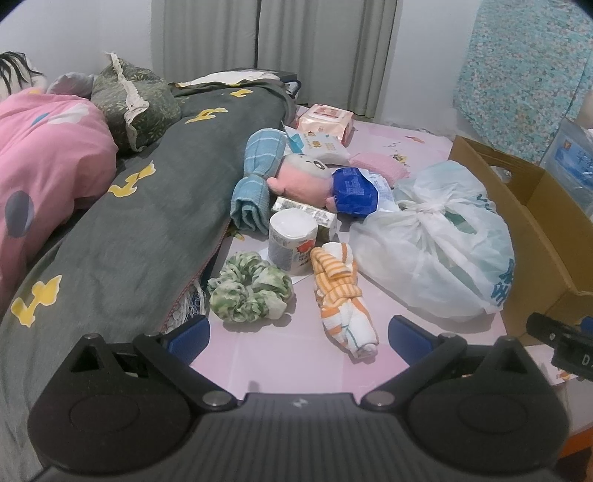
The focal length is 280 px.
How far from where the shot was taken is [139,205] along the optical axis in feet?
0.864

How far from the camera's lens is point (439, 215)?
277mm

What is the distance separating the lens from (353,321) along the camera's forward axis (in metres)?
0.239

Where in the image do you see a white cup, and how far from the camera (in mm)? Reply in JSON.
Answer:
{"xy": [292, 239], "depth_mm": 275}

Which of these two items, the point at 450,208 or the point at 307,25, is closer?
the point at 450,208

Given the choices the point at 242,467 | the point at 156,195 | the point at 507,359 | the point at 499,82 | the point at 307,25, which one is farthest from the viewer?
the point at 307,25

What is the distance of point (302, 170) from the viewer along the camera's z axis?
0.348 metres

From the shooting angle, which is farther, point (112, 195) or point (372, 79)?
point (372, 79)

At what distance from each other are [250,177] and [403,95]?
206.6 cm

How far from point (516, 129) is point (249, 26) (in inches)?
83.58

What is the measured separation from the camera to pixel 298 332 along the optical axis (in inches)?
10.32

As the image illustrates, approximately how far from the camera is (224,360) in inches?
9.21

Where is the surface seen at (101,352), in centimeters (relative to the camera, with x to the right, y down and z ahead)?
(-6.5, 3.3, 7.1)

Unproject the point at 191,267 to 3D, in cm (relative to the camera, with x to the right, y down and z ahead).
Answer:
(-10.1, 1.3, 25.0)

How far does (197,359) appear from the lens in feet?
0.756

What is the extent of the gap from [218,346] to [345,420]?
214 millimetres

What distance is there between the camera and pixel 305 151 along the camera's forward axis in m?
0.458

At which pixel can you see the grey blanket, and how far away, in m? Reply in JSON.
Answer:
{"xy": [148, 208], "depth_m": 0.263}

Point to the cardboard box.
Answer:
(534, 223)

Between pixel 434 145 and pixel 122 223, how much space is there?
2.516ft
